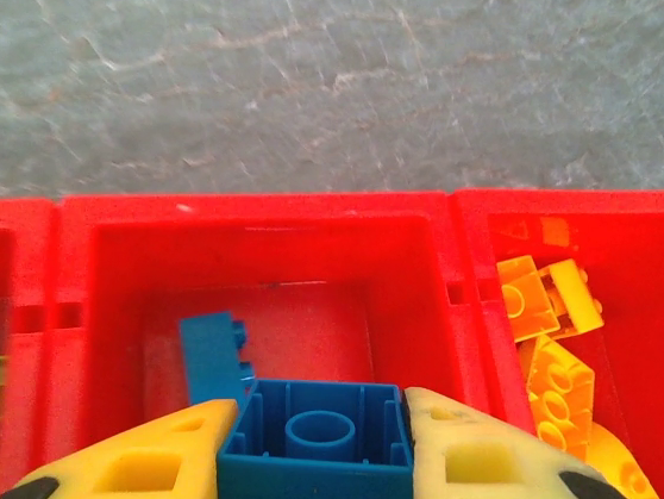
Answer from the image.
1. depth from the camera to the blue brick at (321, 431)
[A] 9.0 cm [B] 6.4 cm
[A] 9.0 cm
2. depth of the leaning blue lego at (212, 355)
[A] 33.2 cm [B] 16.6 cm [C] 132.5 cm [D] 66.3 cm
[B] 16.6 cm
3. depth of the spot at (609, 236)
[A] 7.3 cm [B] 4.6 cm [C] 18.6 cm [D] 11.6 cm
[C] 18.6 cm
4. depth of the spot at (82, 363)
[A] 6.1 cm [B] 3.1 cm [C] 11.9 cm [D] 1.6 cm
[C] 11.9 cm
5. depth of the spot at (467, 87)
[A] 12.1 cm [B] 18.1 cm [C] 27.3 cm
[C] 27.3 cm
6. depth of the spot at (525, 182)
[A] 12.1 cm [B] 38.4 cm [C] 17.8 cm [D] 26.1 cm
[D] 26.1 cm
